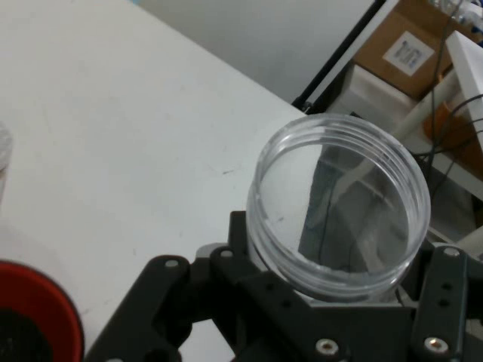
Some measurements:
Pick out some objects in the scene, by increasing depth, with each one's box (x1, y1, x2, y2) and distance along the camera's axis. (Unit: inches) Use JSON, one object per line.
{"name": "red bowl", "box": [0, 261, 84, 362], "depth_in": 16.8}
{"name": "brown cardboard box", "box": [354, 0, 475, 100], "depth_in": 51.9}

